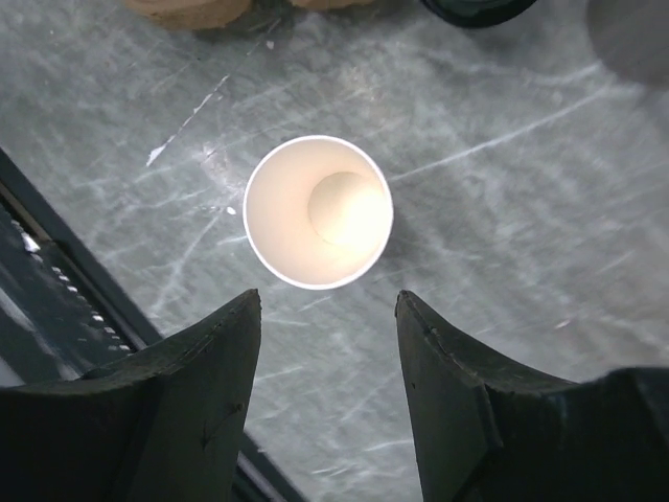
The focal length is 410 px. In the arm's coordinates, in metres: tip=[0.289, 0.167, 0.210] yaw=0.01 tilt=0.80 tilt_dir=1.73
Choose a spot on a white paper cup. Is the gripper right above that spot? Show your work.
White paper cup: pixel (317, 198)
Spot straight below the gripper: (358, 267)
Error right in the image ≈ -0.049 m
Error up in the image ≈ 0.043 m
Image right, in the arm's axes = (cos(yaw), sin(yaw)) = (cos(0.01), sin(0.01)) = (1.000, 0.010)
Image up, in the arm's axes = (-sin(yaw), cos(yaw)) = (-0.010, 1.000)
Move = error right × image right + error up × image up = -0.049 × (1.000, 0.010) + 0.043 × (-0.010, 1.000) = (-0.049, 0.043) m
Target = tip + move = (0.289, 0.167) + (-0.049, 0.043) = (0.240, 0.210) m
Distance to move = √((-0.049)² + 0.043²) = 0.065 m
Lined up (within 0.02 m)? 0.065 ≥ 0.02, so no
